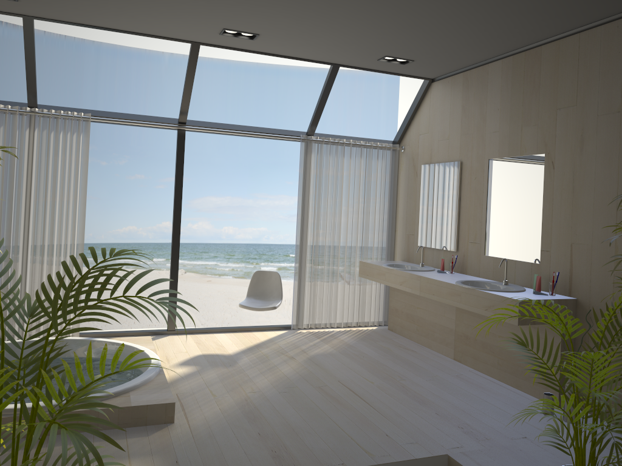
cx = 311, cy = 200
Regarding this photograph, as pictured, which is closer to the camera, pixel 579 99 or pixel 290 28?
pixel 579 99

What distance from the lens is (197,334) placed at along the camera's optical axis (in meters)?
5.43

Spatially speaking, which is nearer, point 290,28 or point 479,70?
point 290,28

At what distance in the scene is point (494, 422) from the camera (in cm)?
350

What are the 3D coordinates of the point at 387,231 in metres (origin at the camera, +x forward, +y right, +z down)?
(6.10, 0.87, 0.35)

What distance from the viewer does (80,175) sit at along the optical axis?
497 centimetres

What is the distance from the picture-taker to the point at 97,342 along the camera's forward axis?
442 cm

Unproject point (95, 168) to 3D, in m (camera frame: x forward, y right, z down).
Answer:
(14.57, -5.83, -0.86)

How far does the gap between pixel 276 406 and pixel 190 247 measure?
40.6 ft

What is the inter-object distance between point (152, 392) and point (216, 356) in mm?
1311

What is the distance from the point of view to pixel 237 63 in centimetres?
1583

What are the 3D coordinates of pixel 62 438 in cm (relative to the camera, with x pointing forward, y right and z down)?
(140, -65, 62)

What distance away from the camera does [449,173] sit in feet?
17.4

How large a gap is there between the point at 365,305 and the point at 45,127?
3.70m

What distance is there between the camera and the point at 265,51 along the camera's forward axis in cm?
498

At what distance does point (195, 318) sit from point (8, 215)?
11.3 metres

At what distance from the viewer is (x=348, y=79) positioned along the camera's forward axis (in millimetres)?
16257

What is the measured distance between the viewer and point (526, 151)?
4.39 m

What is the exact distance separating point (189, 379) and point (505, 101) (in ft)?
11.4

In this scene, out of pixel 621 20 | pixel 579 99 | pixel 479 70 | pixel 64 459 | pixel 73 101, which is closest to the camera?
pixel 64 459

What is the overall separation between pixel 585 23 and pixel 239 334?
163 inches

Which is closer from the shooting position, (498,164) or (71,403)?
(71,403)

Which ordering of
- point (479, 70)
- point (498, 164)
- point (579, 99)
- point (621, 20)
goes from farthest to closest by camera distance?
point (479, 70) → point (498, 164) → point (579, 99) → point (621, 20)
